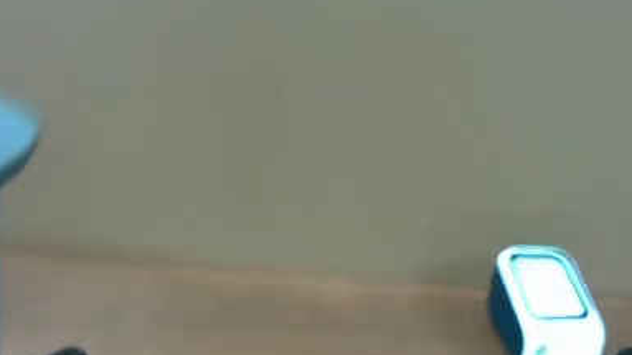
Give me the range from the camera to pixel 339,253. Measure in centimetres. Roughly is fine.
64 cm.
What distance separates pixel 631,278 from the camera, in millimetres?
656 mm.
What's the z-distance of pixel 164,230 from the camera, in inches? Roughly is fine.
25 in.
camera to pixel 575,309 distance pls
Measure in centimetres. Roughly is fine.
52 cm.
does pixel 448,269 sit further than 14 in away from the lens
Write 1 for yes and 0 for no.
1
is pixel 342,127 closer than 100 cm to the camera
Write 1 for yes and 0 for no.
1
